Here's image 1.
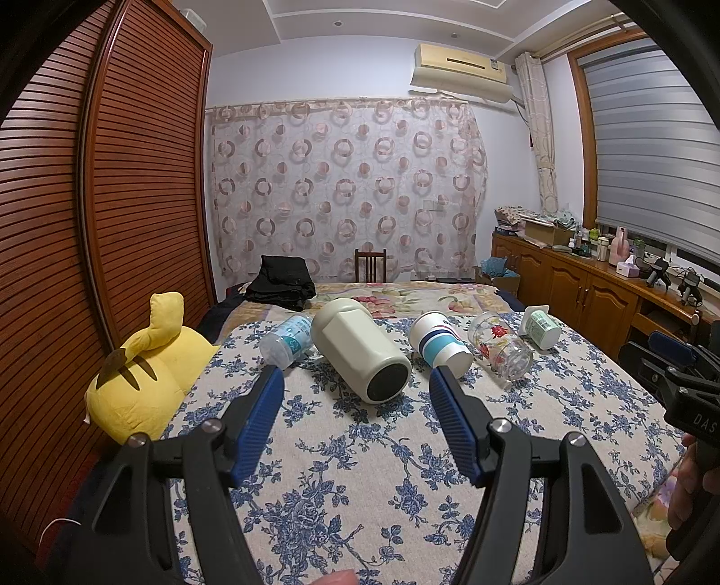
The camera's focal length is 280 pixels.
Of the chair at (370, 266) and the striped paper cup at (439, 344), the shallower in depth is the striped paper cup.
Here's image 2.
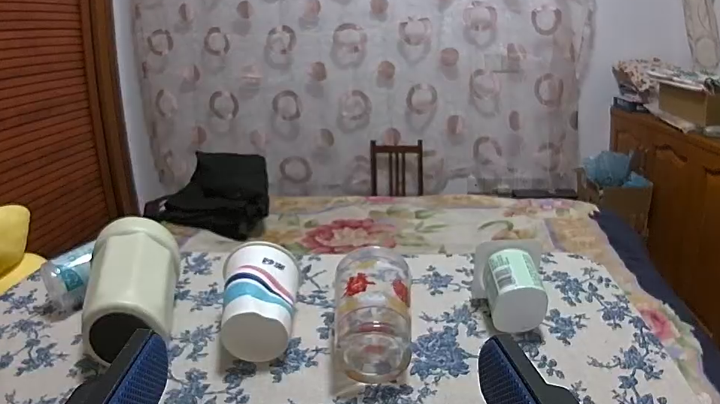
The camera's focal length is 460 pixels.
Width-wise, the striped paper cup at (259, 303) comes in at 2 inches.
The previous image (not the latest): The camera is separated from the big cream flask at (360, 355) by 12 inches.
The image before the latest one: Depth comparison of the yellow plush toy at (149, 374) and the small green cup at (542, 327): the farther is the yellow plush toy.
